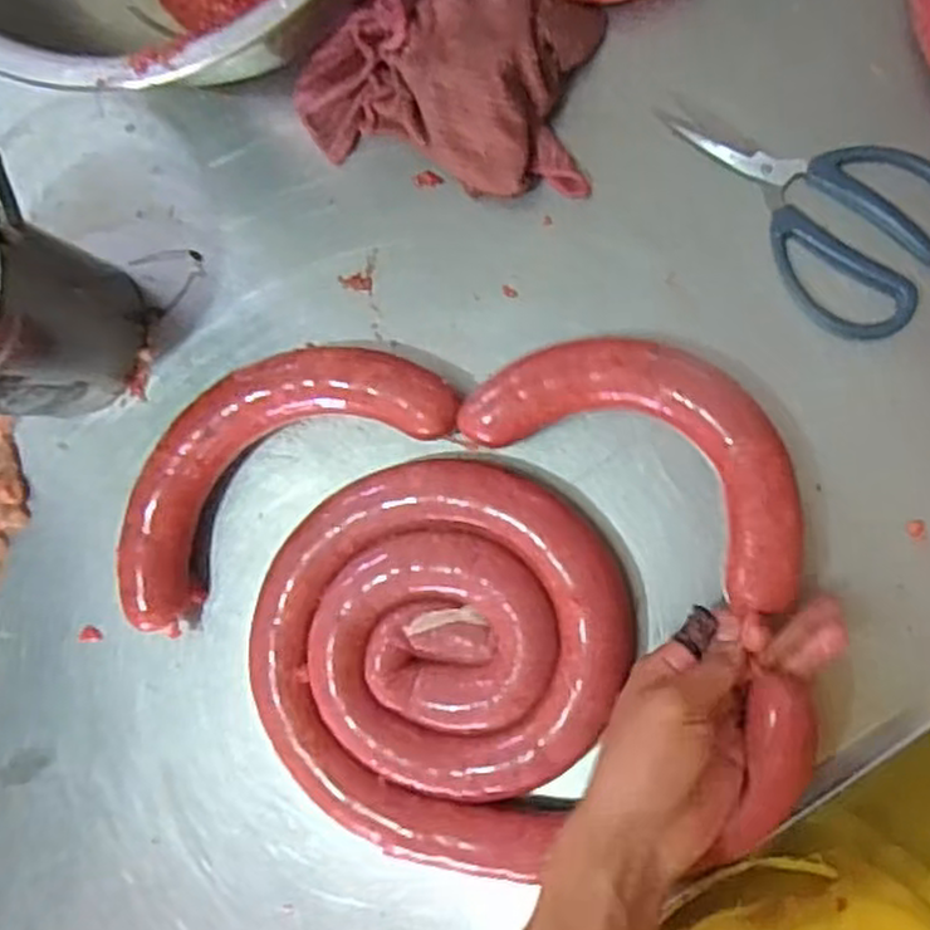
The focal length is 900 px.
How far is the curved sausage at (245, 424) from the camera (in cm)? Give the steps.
Edge pixels: (120, 603), (440, 375)
Real size ≈ 23.8 cm
Size in the image = √((440 - 120)² + (603 - 375)²) = 393 px
Depth = focal length · real size / size in the image = 900 · 23.8 / 393 = 54.5 cm
